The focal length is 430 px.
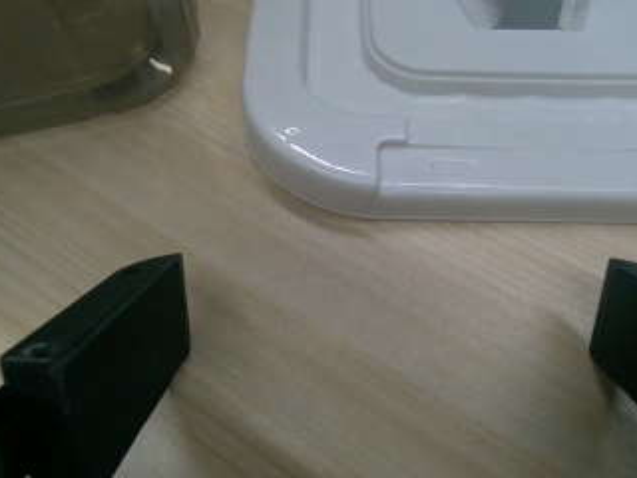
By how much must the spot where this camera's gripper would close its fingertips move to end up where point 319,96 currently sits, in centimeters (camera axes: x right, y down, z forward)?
(-1.6, -4.7, 1.0)

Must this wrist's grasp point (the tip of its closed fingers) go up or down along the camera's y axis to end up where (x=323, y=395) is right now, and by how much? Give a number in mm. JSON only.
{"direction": "down", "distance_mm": 27}

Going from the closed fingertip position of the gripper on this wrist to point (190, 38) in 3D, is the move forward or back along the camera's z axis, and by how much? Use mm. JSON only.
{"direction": "forward", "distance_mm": 35}

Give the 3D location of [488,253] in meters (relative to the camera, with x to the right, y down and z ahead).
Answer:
(0.043, 0.004, 0.105)

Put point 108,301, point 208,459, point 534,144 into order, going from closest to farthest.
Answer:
point 108,301 < point 208,459 < point 534,144

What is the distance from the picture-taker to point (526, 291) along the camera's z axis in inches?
3.94

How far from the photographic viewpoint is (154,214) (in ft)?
0.383

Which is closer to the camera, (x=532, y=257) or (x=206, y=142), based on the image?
(x=532, y=257)

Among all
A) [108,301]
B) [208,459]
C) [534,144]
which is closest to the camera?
[108,301]

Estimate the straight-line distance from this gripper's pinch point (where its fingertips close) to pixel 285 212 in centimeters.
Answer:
2.8

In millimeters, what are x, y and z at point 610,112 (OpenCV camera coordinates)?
(82, -35, 116)

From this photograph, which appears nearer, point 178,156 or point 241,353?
point 241,353

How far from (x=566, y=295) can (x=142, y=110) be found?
129mm

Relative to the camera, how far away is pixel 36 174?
0.125 meters

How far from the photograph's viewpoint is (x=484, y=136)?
111mm

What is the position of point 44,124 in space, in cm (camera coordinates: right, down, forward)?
(-8.1, -3.4, 13.3)

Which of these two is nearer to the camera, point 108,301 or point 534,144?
point 108,301

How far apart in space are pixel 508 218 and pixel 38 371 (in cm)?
10.0

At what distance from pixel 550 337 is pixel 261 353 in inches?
2.58

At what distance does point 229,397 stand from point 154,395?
23 mm

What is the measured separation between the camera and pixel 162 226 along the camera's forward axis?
0.377 feet

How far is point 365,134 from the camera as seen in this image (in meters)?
0.109

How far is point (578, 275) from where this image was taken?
0.101 m

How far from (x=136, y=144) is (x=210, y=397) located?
7.6 centimetres

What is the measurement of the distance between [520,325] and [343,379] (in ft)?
0.139

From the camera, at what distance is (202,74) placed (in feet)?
0.459

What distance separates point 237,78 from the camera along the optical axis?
138mm
